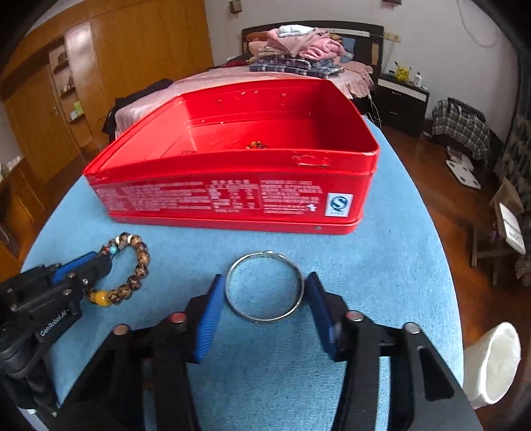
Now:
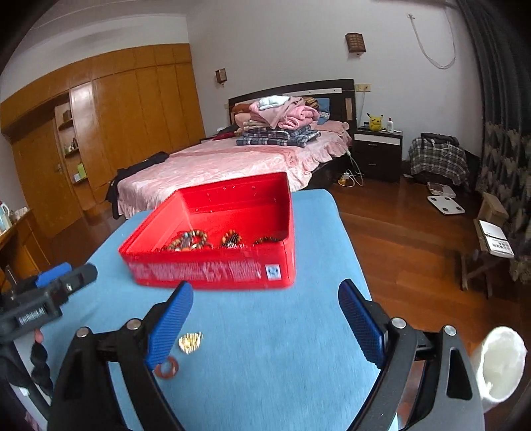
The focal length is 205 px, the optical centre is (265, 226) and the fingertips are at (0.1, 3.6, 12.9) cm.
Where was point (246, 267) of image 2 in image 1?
[293, 191]
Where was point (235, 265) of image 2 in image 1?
[272, 187]
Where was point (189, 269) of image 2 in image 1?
[185, 192]
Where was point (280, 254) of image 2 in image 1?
[362, 174]
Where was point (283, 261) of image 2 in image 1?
[361, 187]
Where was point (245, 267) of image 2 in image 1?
[292, 192]
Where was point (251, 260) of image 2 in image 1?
[305, 181]
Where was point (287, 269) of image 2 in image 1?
[361, 202]
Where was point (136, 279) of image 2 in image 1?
[109, 214]
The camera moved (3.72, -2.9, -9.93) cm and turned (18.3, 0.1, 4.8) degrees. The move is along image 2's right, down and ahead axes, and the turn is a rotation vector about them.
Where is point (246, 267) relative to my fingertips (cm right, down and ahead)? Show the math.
Match in image 1: (293, 191)
Lens distortion: small
Corrected for the turn = (293, 191) rotated by (-18.3, -0.1, -4.8) degrees = (292, 255)
Parallax in x = 292 - 246 = 46 px
Pixels from centre = 292 - 265 = 27 px
Depth = (focal length * move right - pixels from centre * move ahead) / parallax = (205 * 3.72 - 27 * (-9.93)) / 46 = (762.6 - (-268.11)) / 46 = 1030.71 / 46 = 22.4 cm
Right of the camera = (x - centre x) * depth / focal length = (246 - 265) * 22.4 / 205 = -2.1 cm
Down from the camera = (y - centre y) * depth / focal length = (267 - 226) * 22.4 / 205 = 4.5 cm
From the fingertips = (right, down, depth) - fingertips = (-2.1, 4.5, 22.4) - (0.1, 3.6, 12.9) = (-2.2, 0.9, 9.5) cm
Between the fingers? no
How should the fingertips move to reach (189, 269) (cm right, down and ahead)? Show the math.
Match in image 1: (185, 192)
Lens distortion: small
Corrected for the turn = (185, 192) rotated by (-18.3, -0.1, -4.8) degrees = (184, 265)
Parallax in x = 184 - 189 = -5 px, too small to triangulate
Estimated depth ≈ 23.0 cm
Right of the camera ≈ -9.2 cm
Down from the camera ≈ 5.2 cm
From the fingertips = (right, down, depth) - fingertips = (-9.2, 5.2, 23.0) - (0.1, 3.6, 12.9) = (-9.3, 1.6, 10.1) cm
Between the fingers? no
